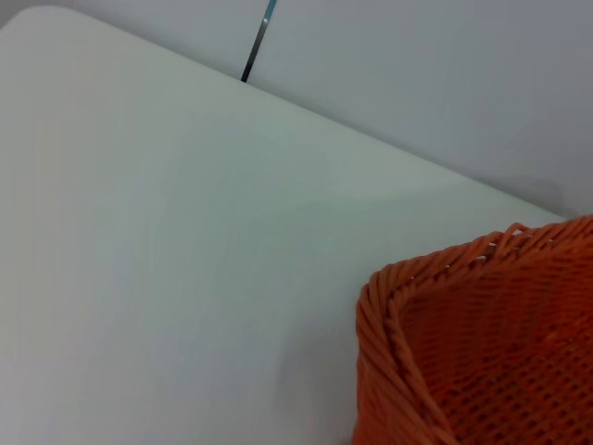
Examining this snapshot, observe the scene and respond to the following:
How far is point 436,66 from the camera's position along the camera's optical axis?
0.390 metres

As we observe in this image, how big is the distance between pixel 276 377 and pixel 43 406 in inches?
3.89

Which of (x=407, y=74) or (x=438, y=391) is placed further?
(x=407, y=74)

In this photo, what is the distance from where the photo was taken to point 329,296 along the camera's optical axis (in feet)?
1.004

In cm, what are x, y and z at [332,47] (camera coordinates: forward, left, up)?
(38.8, -2.9, 12.1)

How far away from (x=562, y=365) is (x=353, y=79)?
228 mm

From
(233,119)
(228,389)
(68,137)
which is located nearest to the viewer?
(228,389)

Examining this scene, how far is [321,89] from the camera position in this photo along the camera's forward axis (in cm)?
40.9

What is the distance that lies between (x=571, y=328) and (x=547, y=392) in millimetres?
51

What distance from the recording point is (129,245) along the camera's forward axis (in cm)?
27.5

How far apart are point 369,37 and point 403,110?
0.202 ft

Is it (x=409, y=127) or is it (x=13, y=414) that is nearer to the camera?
(x=13, y=414)

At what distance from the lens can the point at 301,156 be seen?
0.374 m

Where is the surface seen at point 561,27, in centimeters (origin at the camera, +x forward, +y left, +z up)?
(36.5, -17.4, 12.7)

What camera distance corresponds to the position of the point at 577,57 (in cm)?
37.7

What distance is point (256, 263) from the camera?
0.300 m

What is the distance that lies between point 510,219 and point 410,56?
14.5cm

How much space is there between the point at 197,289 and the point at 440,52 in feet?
0.770

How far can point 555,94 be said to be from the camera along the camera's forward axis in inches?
15.58

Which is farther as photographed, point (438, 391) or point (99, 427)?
point (438, 391)

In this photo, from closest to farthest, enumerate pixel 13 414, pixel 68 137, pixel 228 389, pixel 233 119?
1. pixel 13 414
2. pixel 228 389
3. pixel 68 137
4. pixel 233 119

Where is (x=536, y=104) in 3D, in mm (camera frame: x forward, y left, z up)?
(402, -174, 85)

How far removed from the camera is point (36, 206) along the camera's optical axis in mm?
267
